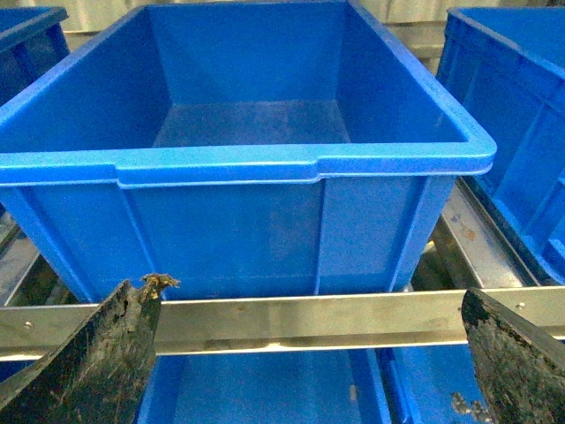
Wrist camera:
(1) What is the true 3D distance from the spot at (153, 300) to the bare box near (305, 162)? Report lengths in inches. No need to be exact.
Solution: 5 in or so.
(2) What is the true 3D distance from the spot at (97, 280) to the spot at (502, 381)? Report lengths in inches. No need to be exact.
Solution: 12 in or so.
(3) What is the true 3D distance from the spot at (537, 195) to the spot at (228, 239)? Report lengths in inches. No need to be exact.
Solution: 13 in or so.
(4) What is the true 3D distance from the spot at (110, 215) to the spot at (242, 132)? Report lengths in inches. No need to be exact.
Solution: 15 in or so.
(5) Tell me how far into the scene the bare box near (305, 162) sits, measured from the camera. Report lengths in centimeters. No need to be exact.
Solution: Approximately 20 cm.
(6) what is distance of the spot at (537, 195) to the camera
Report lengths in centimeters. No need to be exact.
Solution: The spot at (537, 195) sits about 36 cm away.
